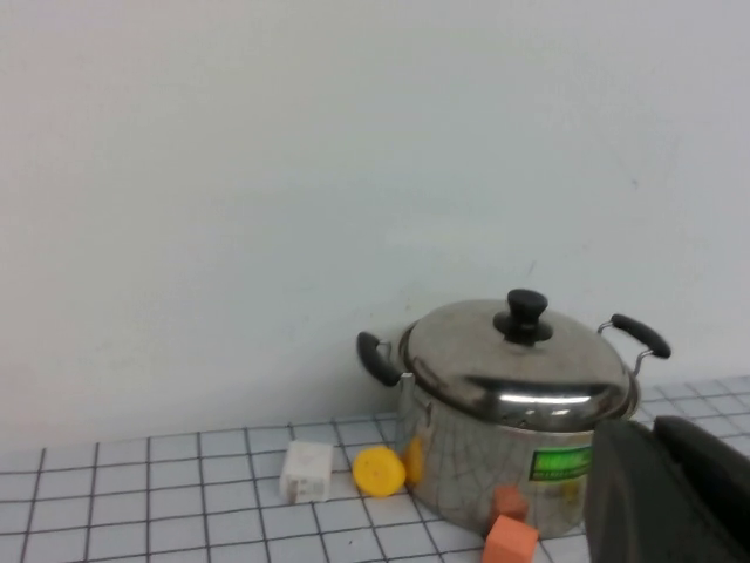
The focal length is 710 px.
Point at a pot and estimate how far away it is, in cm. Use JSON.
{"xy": [509, 384], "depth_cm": 57.9}
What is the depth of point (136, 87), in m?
0.596
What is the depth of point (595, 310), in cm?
83.9
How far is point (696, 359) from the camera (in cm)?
91.2
